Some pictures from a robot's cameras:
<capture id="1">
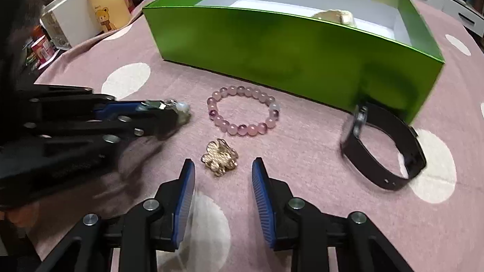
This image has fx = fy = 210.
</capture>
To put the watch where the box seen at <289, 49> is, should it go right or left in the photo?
Left
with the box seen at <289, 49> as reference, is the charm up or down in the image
Down
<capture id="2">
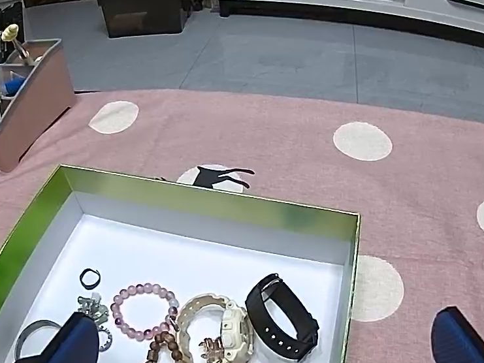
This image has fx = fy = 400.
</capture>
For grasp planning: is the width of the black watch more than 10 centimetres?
No
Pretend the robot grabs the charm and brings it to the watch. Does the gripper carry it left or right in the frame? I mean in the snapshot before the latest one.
Right
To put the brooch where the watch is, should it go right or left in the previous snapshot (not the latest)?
Right
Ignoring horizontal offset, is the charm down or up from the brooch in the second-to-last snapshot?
Up
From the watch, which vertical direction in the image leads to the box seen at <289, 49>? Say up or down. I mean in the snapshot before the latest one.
Up
